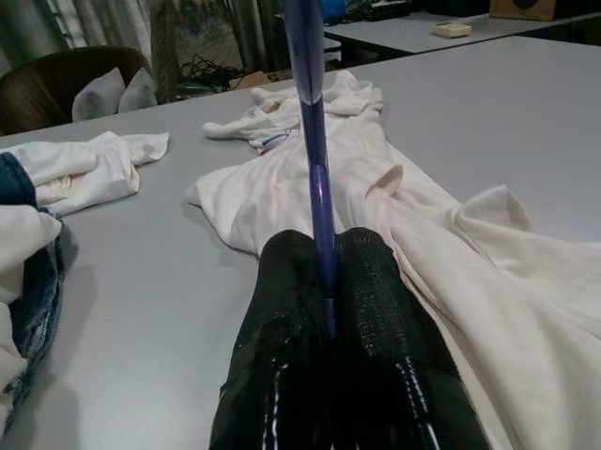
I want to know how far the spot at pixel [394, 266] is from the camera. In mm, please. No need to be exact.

78

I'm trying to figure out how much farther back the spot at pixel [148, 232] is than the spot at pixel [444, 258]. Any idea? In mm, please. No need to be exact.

128

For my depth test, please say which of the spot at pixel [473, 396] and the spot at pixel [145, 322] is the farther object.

spot at pixel [145, 322]

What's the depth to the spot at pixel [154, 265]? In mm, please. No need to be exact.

281

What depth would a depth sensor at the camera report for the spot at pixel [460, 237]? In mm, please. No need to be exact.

219

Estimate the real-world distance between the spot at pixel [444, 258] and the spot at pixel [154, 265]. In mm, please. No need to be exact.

202

